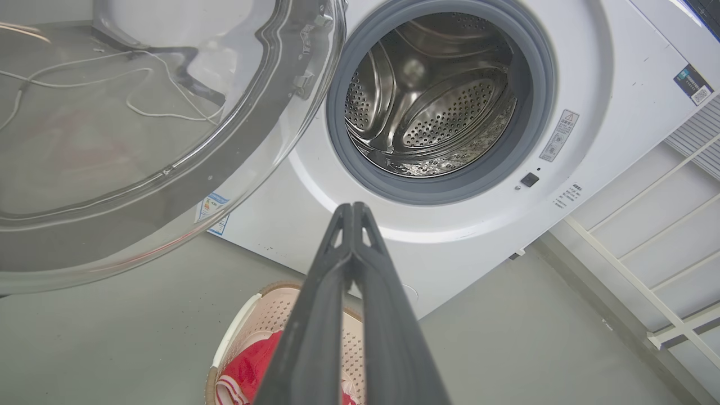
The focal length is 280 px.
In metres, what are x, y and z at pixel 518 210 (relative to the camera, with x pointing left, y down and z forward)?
(-0.294, 0.030, 0.502)

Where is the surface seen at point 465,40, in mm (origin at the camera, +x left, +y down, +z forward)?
(-270, -386, 688)

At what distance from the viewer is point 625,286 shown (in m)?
1.49

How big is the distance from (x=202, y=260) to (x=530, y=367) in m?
1.01

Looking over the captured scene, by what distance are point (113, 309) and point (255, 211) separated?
279 mm

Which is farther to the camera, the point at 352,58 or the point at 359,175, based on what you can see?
the point at 359,175

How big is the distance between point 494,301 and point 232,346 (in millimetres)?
943

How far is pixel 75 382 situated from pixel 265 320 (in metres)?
0.27

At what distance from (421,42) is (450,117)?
221 mm

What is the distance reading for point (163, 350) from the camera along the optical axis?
443mm

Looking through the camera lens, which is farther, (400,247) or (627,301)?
(627,301)

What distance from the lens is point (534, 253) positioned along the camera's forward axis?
1.52 meters

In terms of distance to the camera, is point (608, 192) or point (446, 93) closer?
point (446, 93)

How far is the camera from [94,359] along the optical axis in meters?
0.39

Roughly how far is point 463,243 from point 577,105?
0.968 ft

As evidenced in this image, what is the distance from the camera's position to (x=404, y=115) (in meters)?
0.81

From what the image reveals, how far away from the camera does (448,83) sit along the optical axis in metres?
0.75

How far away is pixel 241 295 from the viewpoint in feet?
1.88

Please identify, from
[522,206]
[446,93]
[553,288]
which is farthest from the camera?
[553,288]

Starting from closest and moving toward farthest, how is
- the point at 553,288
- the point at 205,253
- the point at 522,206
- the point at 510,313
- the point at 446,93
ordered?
1. the point at 522,206
2. the point at 205,253
3. the point at 446,93
4. the point at 510,313
5. the point at 553,288

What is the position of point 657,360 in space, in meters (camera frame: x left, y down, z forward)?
(-1.496, 0.834, 1.270)

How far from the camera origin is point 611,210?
60.20 inches

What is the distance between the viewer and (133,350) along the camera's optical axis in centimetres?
42.3
